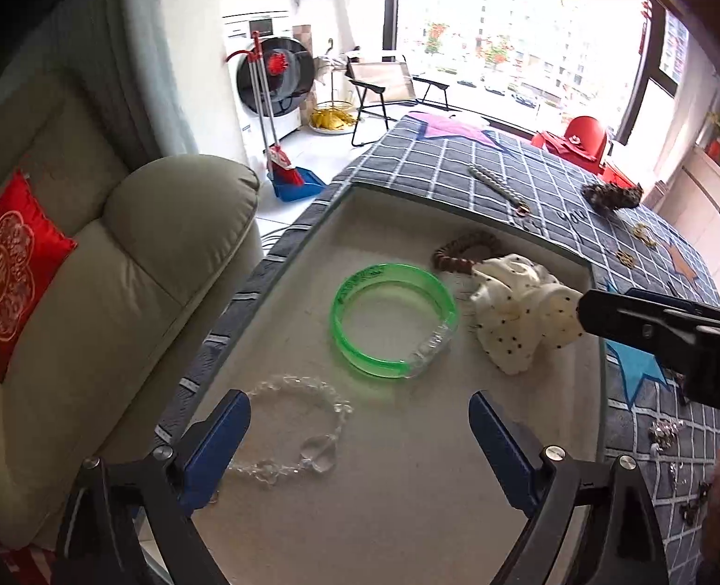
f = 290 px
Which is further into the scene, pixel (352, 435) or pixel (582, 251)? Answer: pixel (582, 251)
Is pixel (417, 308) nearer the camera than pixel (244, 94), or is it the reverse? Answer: pixel (417, 308)
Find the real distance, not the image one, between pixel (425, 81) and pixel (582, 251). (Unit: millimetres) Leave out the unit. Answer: 1587
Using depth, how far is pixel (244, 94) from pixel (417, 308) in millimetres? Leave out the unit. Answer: 1511
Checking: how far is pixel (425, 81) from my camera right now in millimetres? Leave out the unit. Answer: 1300
